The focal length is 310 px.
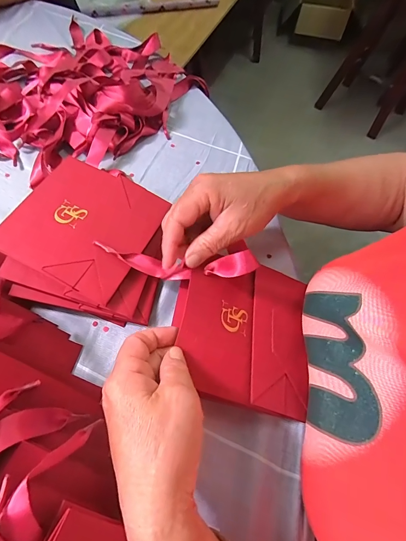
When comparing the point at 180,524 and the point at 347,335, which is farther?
the point at 347,335

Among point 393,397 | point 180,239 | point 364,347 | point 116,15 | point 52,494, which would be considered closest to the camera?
point 52,494

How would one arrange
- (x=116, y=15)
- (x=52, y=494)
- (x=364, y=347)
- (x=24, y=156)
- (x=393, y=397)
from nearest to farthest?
1. (x=52, y=494)
2. (x=393, y=397)
3. (x=364, y=347)
4. (x=24, y=156)
5. (x=116, y=15)

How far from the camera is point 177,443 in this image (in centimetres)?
17.5

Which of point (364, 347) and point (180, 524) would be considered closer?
point (180, 524)

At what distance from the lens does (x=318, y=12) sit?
2190 mm

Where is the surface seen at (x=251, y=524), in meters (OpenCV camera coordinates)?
(0.036, 0.198, 0.252)

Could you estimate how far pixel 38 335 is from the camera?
0.264 metres

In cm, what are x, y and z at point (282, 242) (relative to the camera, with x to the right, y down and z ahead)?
(9.0, -3.4, 37.8)

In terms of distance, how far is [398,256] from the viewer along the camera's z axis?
24.6 centimetres

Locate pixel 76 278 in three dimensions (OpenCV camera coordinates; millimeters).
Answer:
(-122, 7, 284)

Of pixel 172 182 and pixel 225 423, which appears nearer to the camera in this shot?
pixel 225 423

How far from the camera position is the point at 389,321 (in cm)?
22.6

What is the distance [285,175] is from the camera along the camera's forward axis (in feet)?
0.954

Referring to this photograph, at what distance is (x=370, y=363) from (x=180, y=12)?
154.6cm

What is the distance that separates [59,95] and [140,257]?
28.0 cm

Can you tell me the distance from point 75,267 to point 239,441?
215 millimetres

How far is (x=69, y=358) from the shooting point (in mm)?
276

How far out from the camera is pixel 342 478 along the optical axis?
0.215 meters

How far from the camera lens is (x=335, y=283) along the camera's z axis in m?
0.277

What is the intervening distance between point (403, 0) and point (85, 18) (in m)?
1.929

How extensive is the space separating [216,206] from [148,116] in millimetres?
249

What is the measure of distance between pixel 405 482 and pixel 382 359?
69 mm
